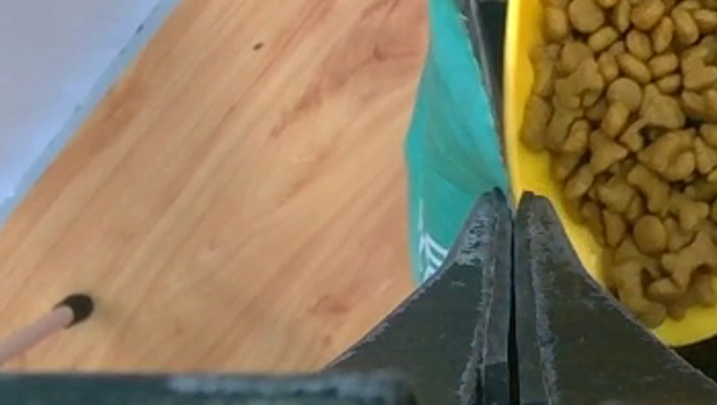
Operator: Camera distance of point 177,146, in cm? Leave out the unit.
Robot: 63.8
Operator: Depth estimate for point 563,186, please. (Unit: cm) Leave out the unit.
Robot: 16.0
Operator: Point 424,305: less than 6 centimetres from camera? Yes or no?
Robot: no
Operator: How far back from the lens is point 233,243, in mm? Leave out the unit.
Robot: 606
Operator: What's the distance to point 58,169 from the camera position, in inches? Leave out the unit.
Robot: 27.1
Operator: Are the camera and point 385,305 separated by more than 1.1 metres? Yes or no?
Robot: no
